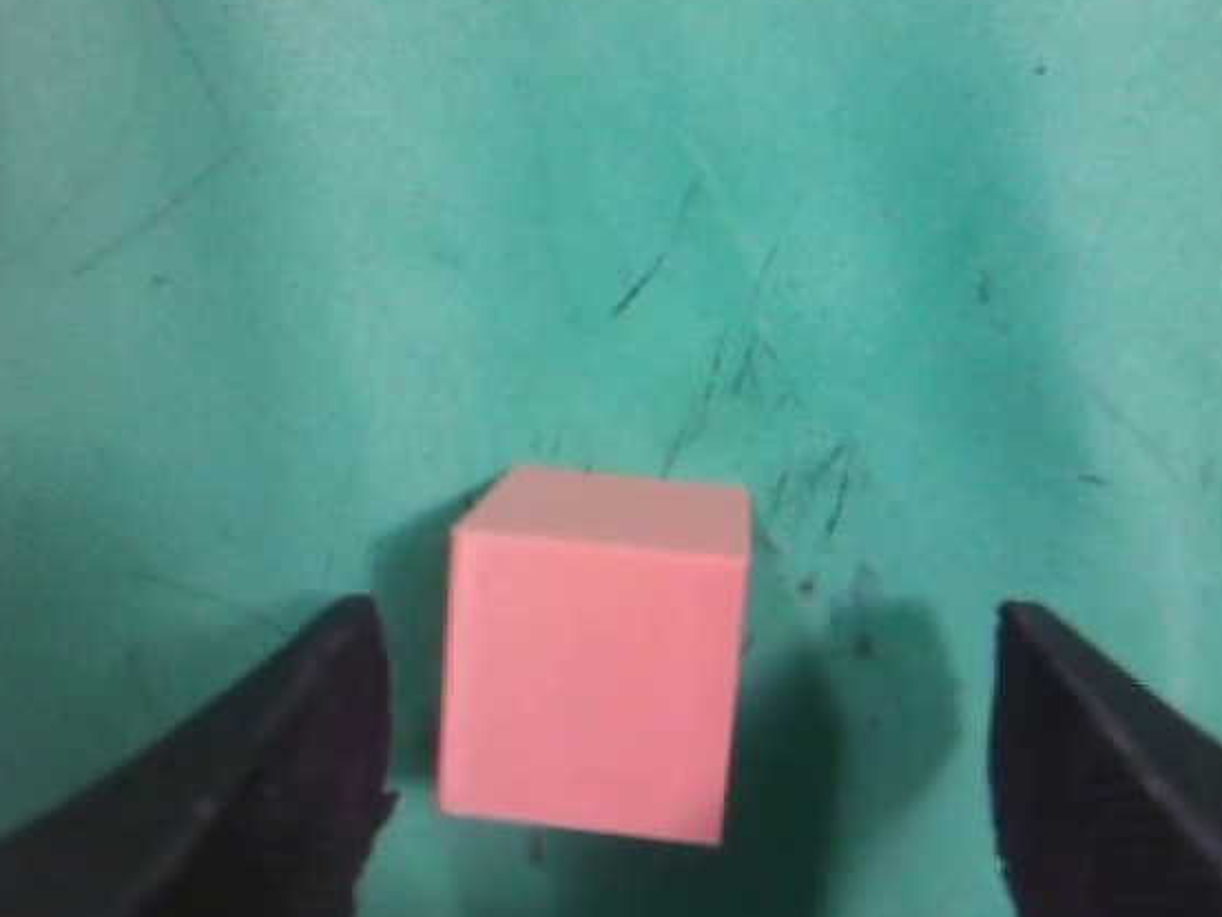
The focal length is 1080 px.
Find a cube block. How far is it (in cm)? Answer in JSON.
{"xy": [598, 654], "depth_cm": 11.5}
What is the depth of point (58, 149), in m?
0.145
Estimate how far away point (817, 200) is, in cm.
14.0
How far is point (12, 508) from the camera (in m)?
0.150
